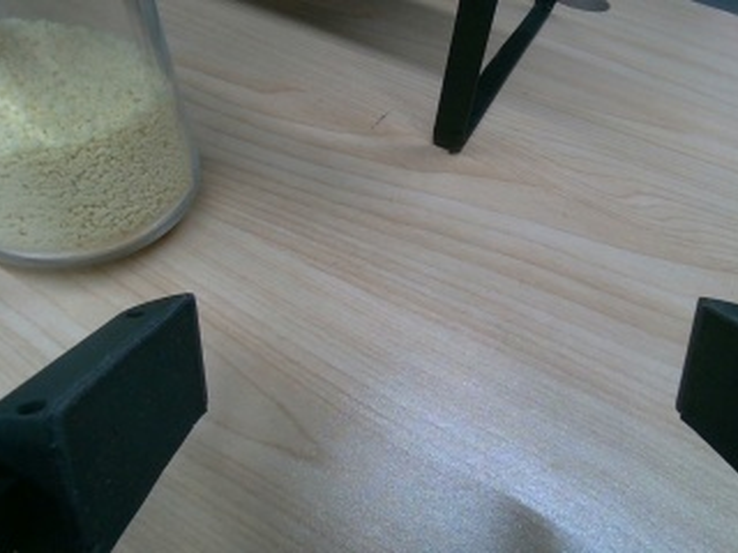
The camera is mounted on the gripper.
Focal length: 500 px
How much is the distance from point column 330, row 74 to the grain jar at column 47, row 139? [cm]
About 10.4 cm.

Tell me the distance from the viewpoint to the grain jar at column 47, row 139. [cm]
About 8.5 cm from the camera.

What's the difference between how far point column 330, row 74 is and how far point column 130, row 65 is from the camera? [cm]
7.7 cm.

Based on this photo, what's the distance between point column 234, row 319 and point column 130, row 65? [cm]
Estimated: 5.0 cm.

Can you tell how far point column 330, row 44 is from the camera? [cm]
Roughly 18.4 cm.

